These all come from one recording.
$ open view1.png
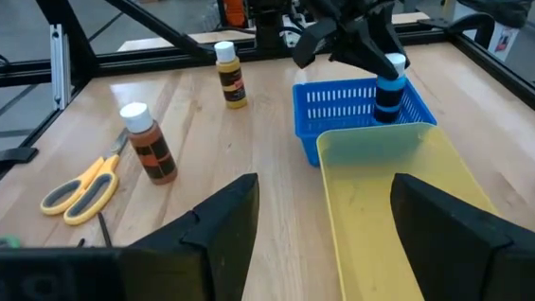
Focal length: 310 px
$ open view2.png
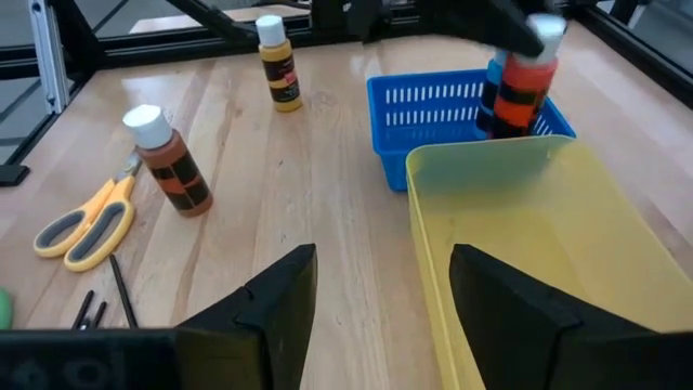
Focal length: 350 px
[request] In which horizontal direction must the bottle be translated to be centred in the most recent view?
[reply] right
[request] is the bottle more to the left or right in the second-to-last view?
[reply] left
